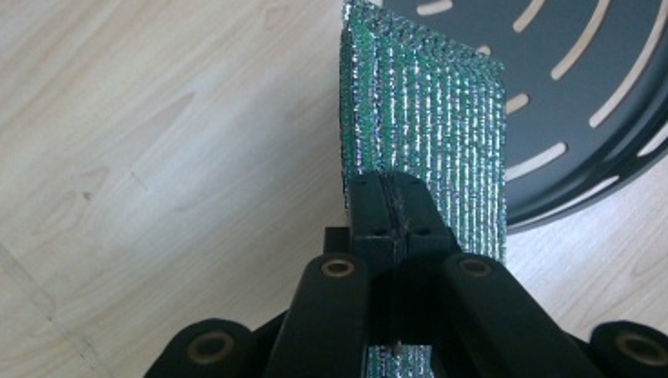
the surface at column 62, row 206 depth (from camera):
10.0 inches
the surface at column 298, row 0 depth value:
10.3 inches
the surface at column 296, row 171 camera depth:
10.0 inches
